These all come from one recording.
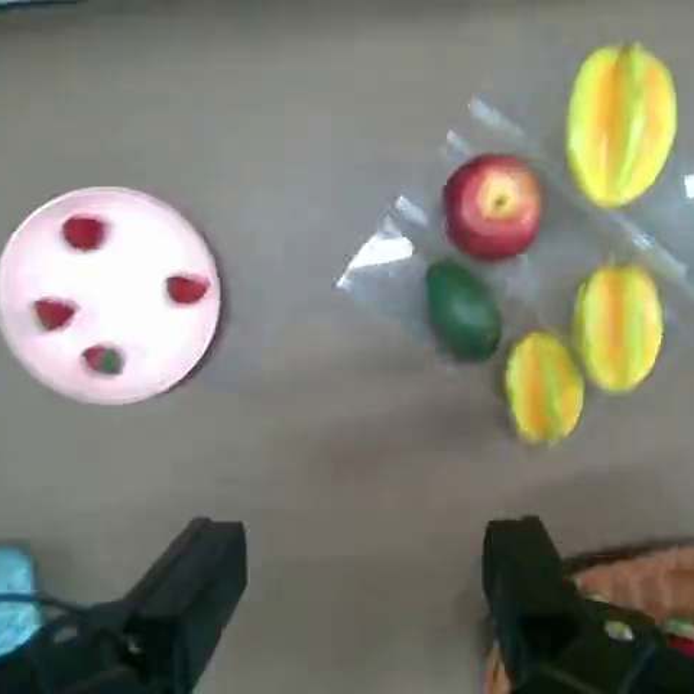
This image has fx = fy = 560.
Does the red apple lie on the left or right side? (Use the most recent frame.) right
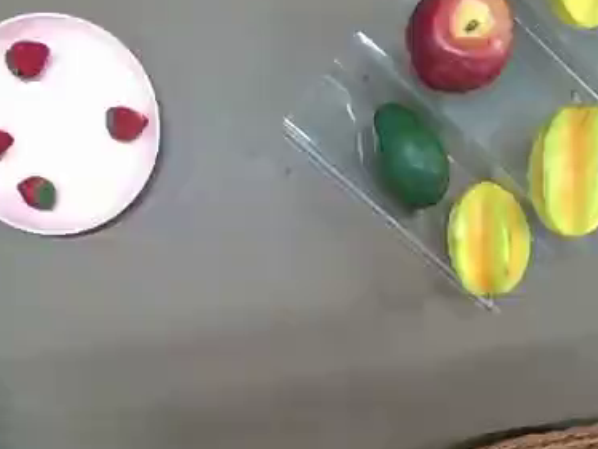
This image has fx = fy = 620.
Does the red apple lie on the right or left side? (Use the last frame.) right
